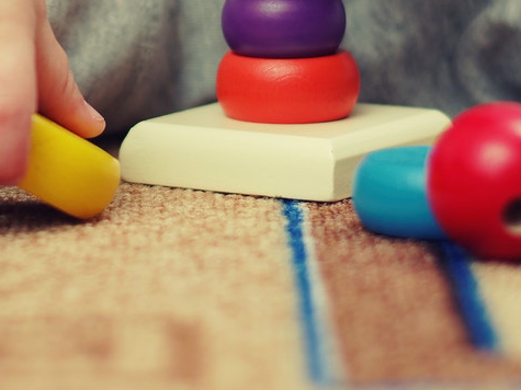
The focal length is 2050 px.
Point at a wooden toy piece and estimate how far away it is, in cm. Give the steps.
Pixel: (268, 151)
Endpoints: (120, 159), (446, 124)
Span in the image = √((446 - 120)² + (159 - 124)²) = 328 px
True span ≈ 10.1 cm
Distance from the camera = focal length × true span / span in the image = 2050 × 10.1 / 328 = 63.1 cm
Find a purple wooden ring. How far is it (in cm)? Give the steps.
Pixel: (283, 22)
Endpoints: (221, 22), (347, 22)
Span in the image = 347 - 221 = 126 px
True span ≈ 4.0 cm
Distance from the camera = focal length × true span / span in the image = 2050 × 4.0 / 126 = 65.1 cm
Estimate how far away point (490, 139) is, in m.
0.54
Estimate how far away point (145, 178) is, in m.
0.65
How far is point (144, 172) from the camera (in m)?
0.65
